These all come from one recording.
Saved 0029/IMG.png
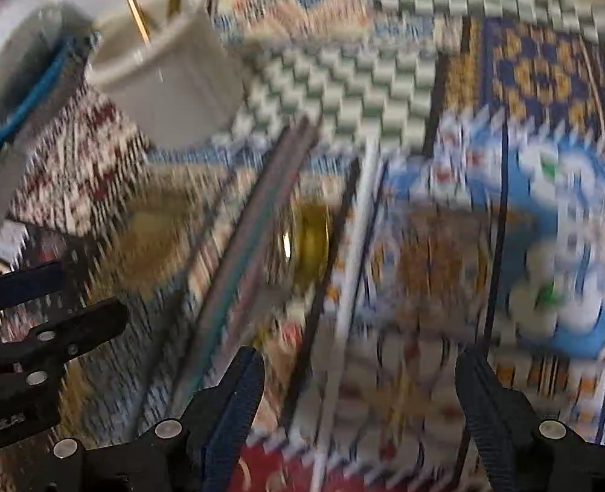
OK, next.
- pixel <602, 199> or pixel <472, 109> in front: pixel <602, 199>
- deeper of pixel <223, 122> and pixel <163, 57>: pixel <223, 122>
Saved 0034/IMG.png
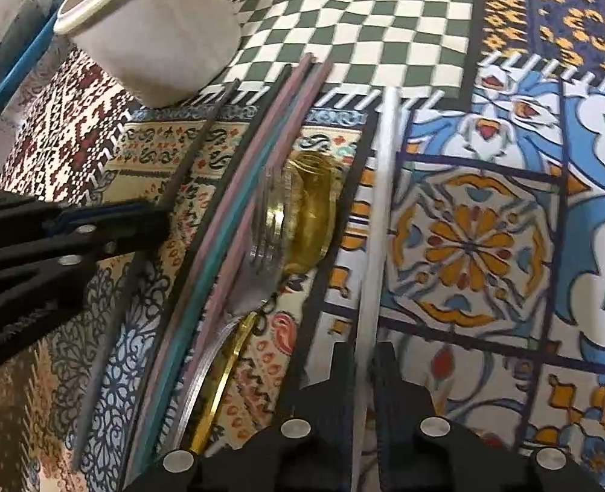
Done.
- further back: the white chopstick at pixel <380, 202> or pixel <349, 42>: pixel <349, 42>
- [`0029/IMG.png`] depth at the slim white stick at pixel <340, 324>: 177 mm
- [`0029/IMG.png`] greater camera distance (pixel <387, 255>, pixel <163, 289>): pixel <163, 289>
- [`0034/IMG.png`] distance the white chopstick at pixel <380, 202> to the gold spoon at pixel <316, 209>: 25 mm
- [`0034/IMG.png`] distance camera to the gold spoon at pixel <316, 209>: 136 mm
